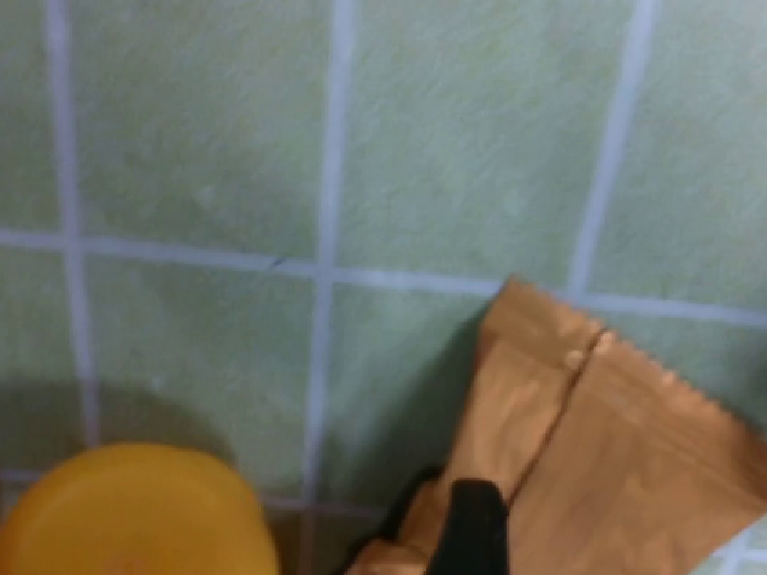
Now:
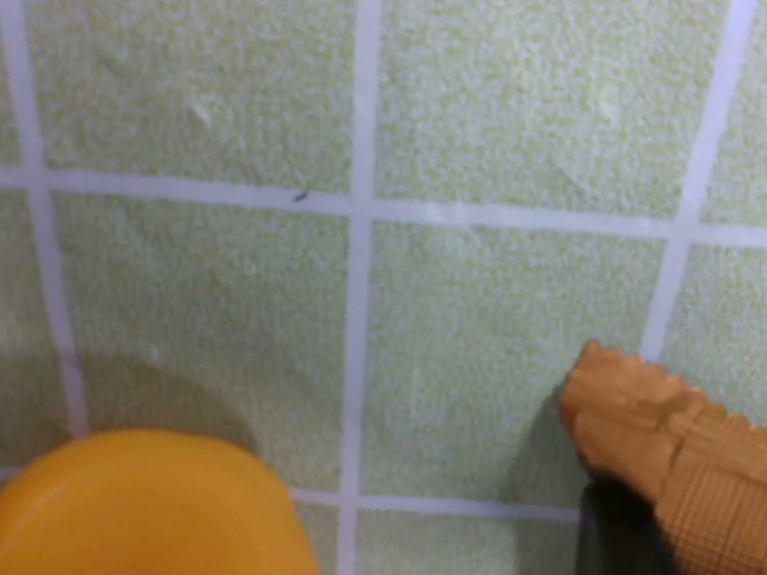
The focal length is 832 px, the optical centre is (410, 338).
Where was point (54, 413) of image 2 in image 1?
[73, 427]
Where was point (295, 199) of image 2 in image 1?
[272, 264]
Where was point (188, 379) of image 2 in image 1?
[182, 403]
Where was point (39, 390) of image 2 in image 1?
[62, 408]
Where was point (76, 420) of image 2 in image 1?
[90, 434]
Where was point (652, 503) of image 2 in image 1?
moved
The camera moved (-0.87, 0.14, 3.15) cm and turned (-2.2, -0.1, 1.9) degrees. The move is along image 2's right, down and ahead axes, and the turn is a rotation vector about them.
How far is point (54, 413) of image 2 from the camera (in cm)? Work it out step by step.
Same point in image 1: (73, 427)
Lens distortion: small
Corrected for the turn = (73, 427) rotated by (2.2, 0.1, -1.9) degrees = (78, 406)
Parallax in x = 78 - 54 = 24 px
Pixels from centre = 78 - 410 = -332 px
Depth = (focal length × move right - pixels from centre × move ahead) / parallax = (832 × (-0.87) - (-332) × 3.15) / 24 = (-723.84 - (-1045.8)) / 24 = 321.96 / 24 = 13.4 cm
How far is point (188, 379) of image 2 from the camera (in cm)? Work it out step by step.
Same point in image 1: (182, 403)
Lens distortion: small
Corrected for the turn = (182, 403) rotated by (2.2, 0.1, -1.9) degrees = (186, 378)
Parallax in x = 186 - 188 = -2 px, too small to triangulate
Depth by eye ≈ 12.5 cm
